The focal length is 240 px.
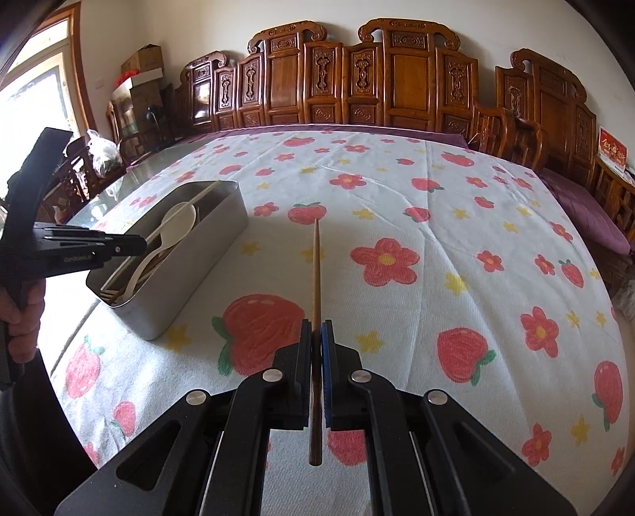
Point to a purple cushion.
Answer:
(587, 214)

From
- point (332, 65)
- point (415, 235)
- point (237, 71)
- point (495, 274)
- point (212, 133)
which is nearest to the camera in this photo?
point (495, 274)

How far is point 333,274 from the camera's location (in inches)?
9.05

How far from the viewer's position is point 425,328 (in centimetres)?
17.9

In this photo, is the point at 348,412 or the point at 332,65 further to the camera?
the point at 332,65

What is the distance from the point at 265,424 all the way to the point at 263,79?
5.348 ft

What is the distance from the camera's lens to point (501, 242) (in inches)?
9.43

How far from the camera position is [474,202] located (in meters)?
0.306

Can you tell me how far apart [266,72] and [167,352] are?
156.6cm

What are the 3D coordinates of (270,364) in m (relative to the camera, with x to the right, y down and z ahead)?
(-0.034, 0.072, 0.171)

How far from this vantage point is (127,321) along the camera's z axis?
16.3cm

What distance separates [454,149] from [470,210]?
0.318 m

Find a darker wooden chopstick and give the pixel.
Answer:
(316, 270)

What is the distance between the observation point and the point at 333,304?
0.206m

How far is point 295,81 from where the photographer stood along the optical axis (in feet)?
3.560

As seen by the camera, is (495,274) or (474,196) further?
(474,196)

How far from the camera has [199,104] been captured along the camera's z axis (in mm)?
1374

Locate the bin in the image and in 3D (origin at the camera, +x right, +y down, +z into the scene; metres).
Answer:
[191, 278], at (-0.124, 0.010, 0.220)

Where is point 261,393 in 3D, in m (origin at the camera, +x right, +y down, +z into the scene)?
(-0.017, 0.040, 0.069)

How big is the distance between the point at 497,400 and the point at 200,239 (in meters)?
0.299

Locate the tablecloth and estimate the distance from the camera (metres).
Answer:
(437, 238), 0.253 metres
